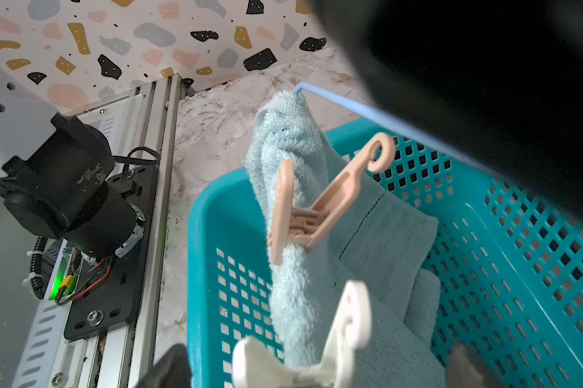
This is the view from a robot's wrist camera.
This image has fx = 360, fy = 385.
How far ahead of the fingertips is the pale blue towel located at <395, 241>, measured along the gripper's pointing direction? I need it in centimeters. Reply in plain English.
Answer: The pale blue towel located at <395, 241> lies ahead of the gripper tips, along the gripper axis, by 18.1 centimeters.
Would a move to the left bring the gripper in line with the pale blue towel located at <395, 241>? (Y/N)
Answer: N
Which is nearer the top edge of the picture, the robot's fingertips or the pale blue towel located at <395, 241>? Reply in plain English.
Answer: The pale blue towel located at <395, 241> is nearer the top of the picture than the robot's fingertips.
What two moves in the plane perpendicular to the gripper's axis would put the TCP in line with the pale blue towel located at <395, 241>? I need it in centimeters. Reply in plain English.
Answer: To line the gripper up with the pale blue towel located at <395, 241> in its own frame, it should move 6.3 centimeters to the right and 10.7 centimeters down.
